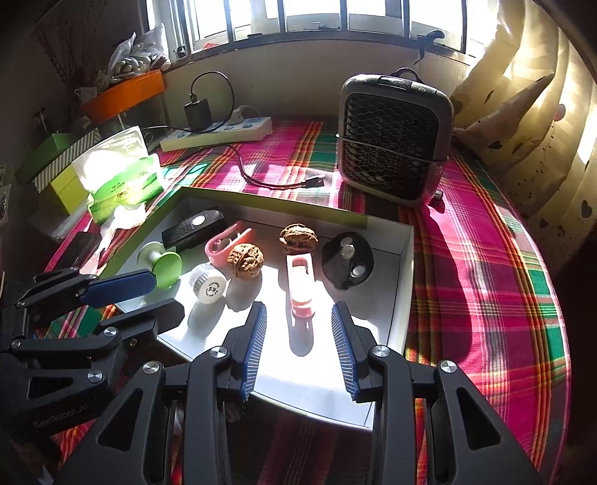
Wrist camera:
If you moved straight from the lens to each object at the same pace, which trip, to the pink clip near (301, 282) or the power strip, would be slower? The power strip
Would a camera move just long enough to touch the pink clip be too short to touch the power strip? Yes
